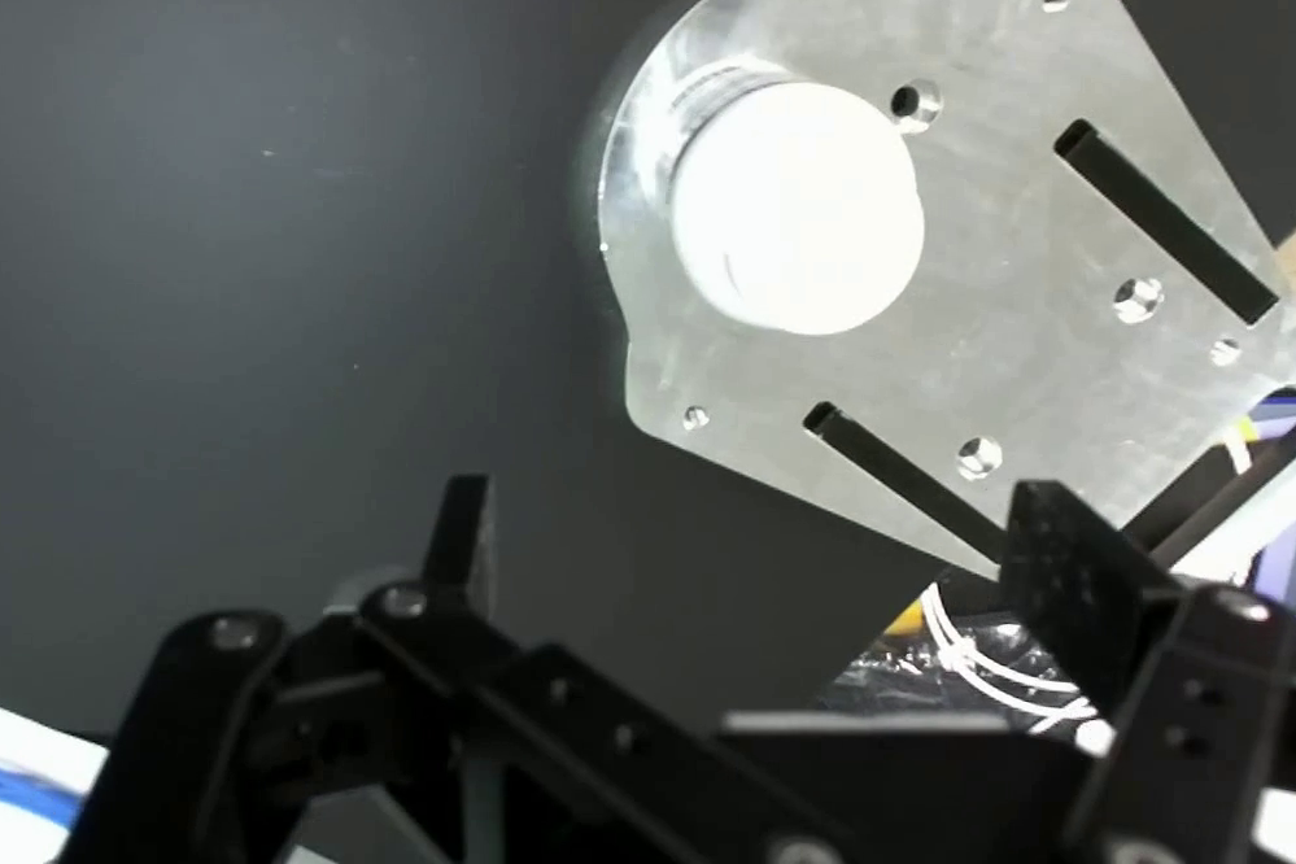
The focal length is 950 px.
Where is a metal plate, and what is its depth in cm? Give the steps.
Pixel: (1002, 356)
Opposite edges: (705, 457), (1196, 127)
Apparent size = sqrt((1196 - 705)^2 + (457 - 127)^2) = 592 px
Physical size ≈ 17.8 cm
Depth = focal length * physical size / apparent size = 950 * 17.8 / 592 = 28.6 cm
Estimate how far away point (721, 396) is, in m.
0.315
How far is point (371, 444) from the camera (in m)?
0.341
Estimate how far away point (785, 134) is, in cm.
20.8
